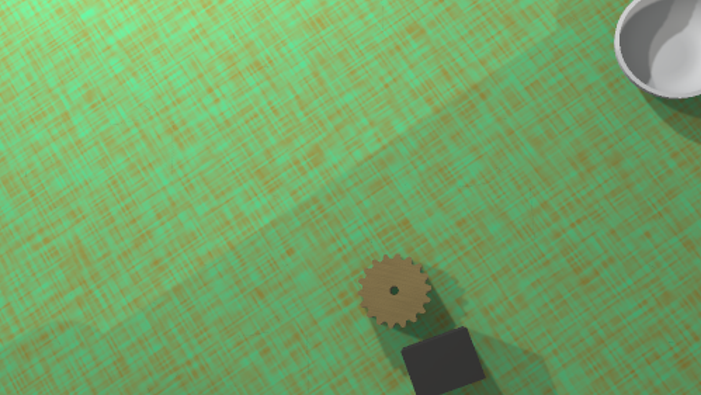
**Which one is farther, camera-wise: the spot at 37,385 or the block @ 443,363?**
It's the spot at 37,385.

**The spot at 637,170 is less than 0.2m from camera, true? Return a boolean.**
False

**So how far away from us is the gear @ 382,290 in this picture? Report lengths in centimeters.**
It's 42.5cm away.

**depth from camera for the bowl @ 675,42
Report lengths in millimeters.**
Close to 451mm.

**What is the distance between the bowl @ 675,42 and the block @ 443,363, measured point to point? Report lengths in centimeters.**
My estimate is 28.0cm.

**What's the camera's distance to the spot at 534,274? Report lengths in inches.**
Approximately 17.2in.

